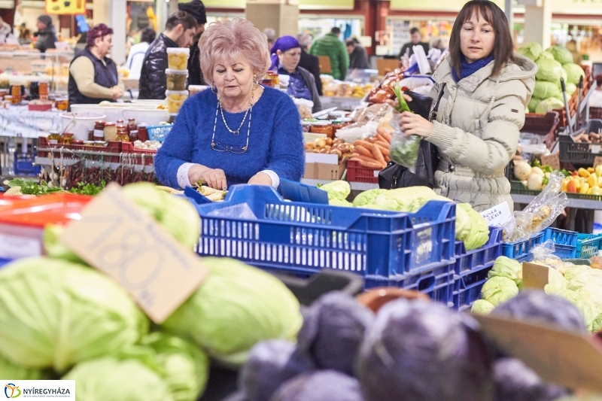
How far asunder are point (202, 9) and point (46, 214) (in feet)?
20.7

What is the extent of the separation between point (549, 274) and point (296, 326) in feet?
4.81

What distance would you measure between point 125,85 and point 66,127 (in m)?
5.80

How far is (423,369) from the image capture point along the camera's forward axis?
104 cm

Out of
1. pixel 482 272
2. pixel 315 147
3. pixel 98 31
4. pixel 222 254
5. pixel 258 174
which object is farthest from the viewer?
pixel 98 31

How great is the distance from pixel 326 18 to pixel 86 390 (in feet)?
77.5

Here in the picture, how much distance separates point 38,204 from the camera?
61.1 inches

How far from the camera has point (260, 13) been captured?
1380 cm

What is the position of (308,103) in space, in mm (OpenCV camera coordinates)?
(70, -861, 7137)

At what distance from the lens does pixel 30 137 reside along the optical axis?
884 centimetres

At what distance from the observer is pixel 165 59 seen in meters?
7.36

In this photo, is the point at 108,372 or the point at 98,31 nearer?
the point at 108,372

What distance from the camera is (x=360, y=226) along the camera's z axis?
6.25 feet

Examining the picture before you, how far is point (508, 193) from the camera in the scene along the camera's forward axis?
12.2ft

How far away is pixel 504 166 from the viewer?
11.5ft

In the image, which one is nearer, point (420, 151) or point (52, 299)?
point (52, 299)

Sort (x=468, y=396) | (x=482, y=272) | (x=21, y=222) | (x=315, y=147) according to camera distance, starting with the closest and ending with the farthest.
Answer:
(x=468, y=396) < (x=21, y=222) < (x=482, y=272) < (x=315, y=147)

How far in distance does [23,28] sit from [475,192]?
57.6ft

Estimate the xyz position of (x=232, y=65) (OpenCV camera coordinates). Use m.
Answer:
(-0.29, -0.56, 3.36)

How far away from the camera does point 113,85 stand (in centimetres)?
851

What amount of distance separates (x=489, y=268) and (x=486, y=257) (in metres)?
0.09

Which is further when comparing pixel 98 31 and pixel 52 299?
pixel 98 31

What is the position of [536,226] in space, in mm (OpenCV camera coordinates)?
(928, 104, 3166)
